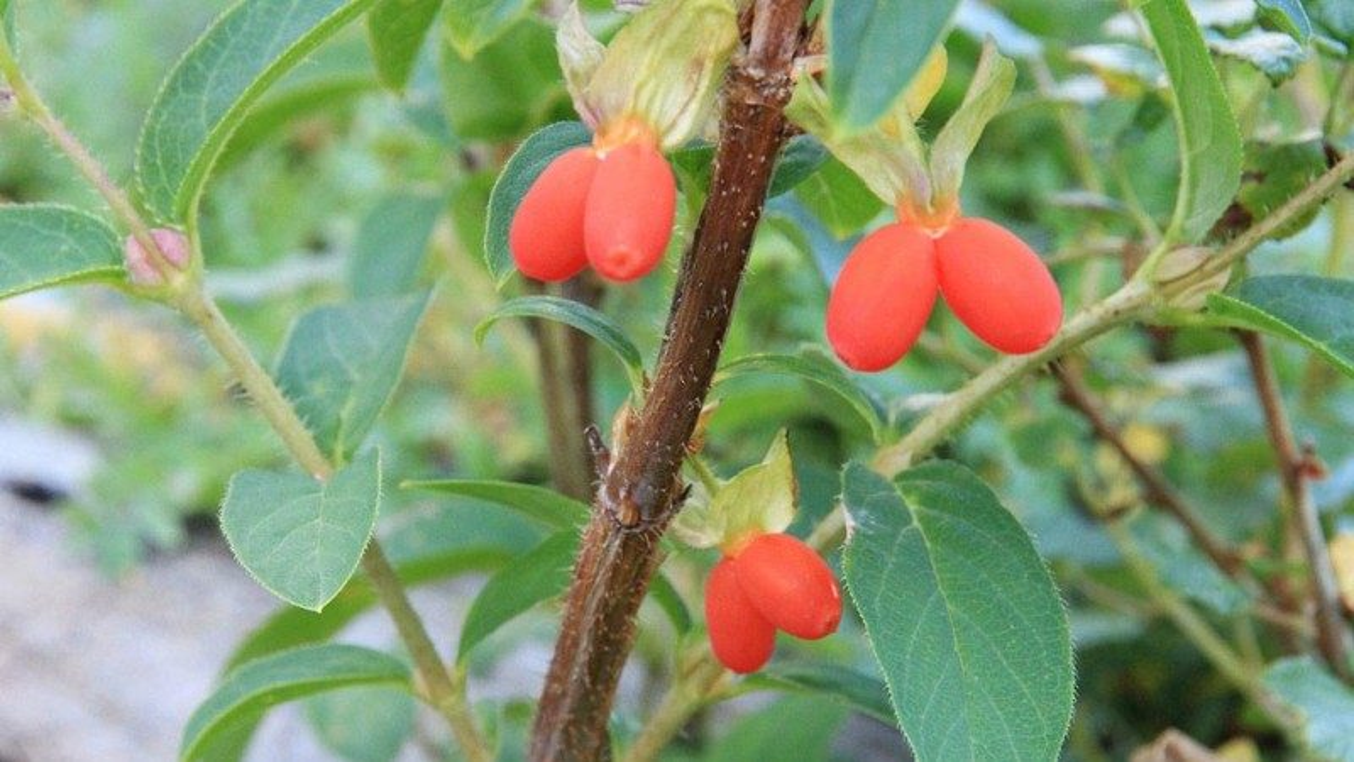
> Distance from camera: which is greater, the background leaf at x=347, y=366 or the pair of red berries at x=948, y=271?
background leaf
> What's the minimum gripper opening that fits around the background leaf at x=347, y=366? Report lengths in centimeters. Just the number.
1.3
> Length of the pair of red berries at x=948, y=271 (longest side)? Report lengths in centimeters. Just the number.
1.8
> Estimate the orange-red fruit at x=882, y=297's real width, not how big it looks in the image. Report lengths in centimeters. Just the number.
0.8
